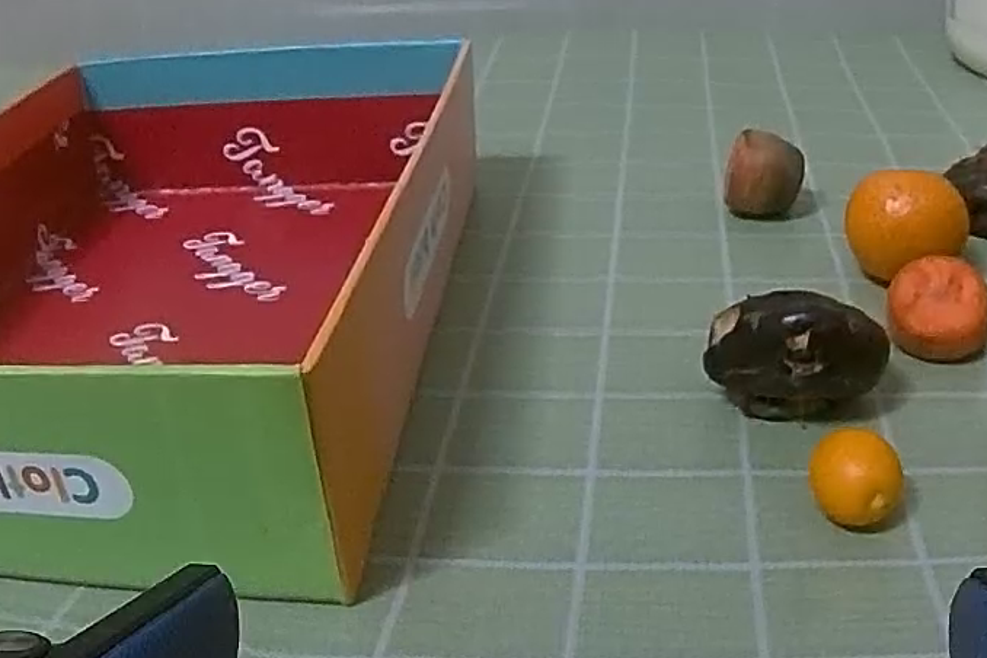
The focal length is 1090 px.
Turn this picture through a half turn: is the box at (16, 465) then on the right or left of it?
Right

Bucketing x into two bins where bin 0 is the right half, which does the fruits fall in, column 0 or column 1?
Column 0

